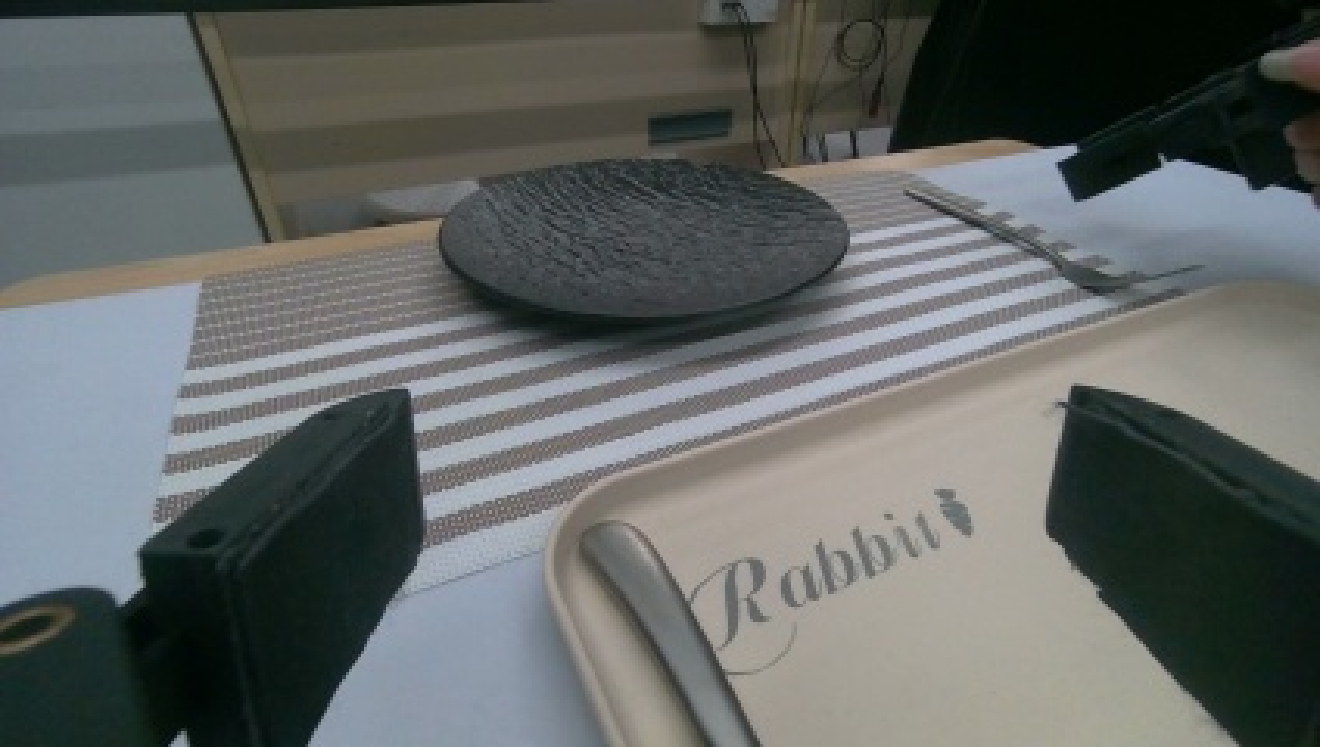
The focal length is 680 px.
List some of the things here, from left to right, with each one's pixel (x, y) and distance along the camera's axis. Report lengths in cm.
1. striped placemat: [515, 415]; 24.9 cm
2. black round plate: [614, 238]; 36.5 cm
3. silver metal utensil: [624, 558]; 18.6 cm
4. beige tray: [882, 568]; 19.1 cm
5. silver fork: [1088, 278]; 34.9 cm

